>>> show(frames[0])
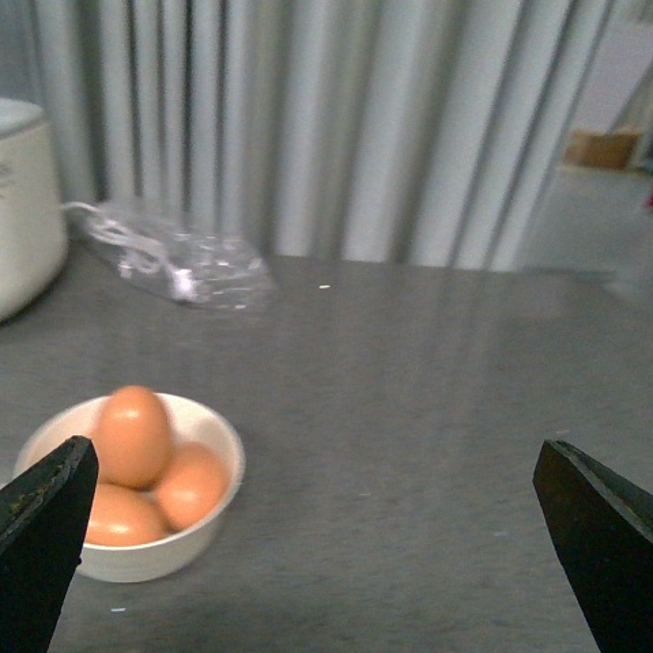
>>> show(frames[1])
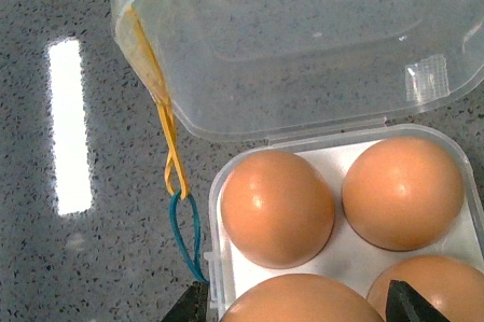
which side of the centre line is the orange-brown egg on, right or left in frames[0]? left
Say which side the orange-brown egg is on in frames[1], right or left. right
